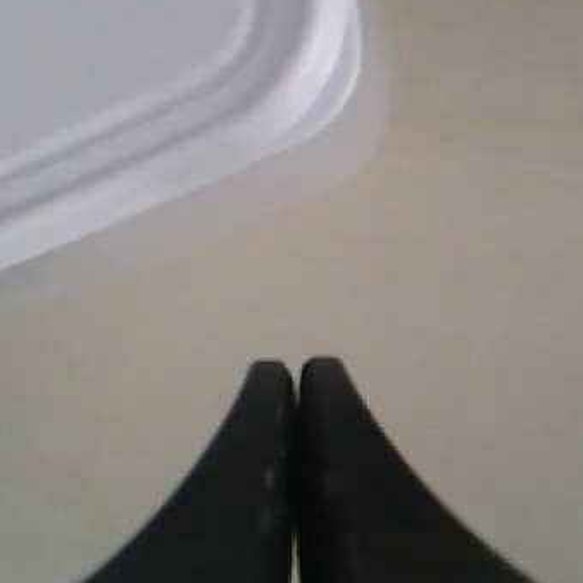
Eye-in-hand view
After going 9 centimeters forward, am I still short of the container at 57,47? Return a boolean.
true

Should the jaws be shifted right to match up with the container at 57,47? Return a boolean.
false

